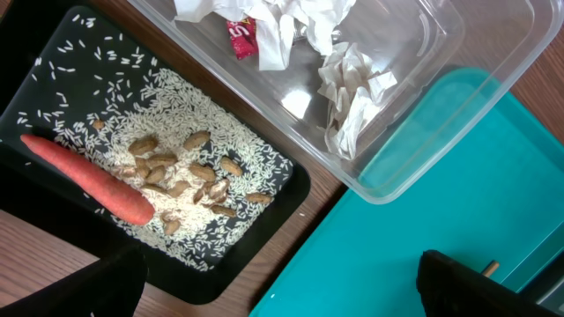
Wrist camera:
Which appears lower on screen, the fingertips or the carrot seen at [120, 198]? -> the fingertips
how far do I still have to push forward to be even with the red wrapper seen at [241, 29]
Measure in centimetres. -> approx. 17.6 cm
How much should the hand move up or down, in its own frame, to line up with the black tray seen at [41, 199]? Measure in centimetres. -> down 8.2 cm
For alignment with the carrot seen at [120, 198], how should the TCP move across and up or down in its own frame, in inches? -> left 6.0 in and down 3.1 in
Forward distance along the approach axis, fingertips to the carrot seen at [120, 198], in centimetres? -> approx. 15.4 cm
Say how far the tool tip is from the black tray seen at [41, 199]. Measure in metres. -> approx. 0.289 m
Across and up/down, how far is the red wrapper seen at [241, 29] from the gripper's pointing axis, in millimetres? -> left 32 mm and up 65 mm
